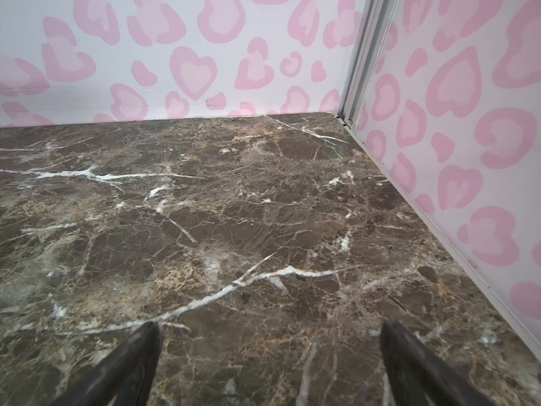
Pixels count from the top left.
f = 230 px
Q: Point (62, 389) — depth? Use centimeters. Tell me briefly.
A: From the lens, point (62, 389) is about 14.2 centimeters away.
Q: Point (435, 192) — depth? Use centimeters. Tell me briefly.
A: From the lens, point (435, 192) is about 32.4 centimeters away.
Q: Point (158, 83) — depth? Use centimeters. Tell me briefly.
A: From the lens, point (158, 83) is about 37.6 centimeters away.
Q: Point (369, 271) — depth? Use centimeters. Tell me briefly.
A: From the lens, point (369, 271) is about 21.2 centimeters away.
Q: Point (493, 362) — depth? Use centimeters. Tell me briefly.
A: From the lens, point (493, 362) is about 16.7 centimeters away.
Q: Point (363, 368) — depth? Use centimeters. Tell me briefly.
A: From the lens, point (363, 368) is about 16.0 centimeters away.
